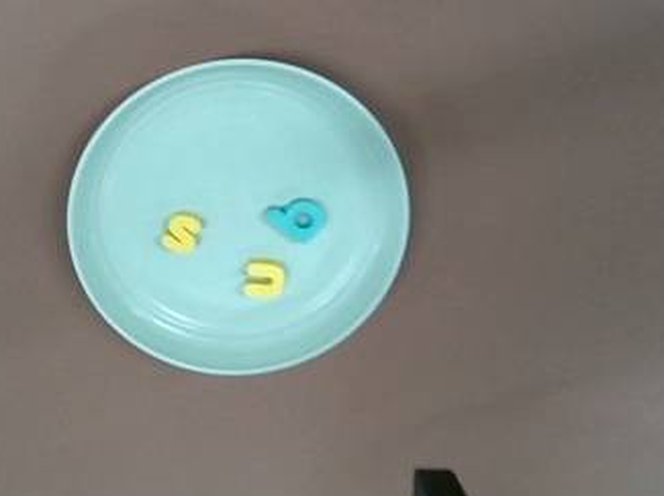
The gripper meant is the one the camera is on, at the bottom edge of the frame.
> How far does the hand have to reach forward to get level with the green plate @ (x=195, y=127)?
~306 mm
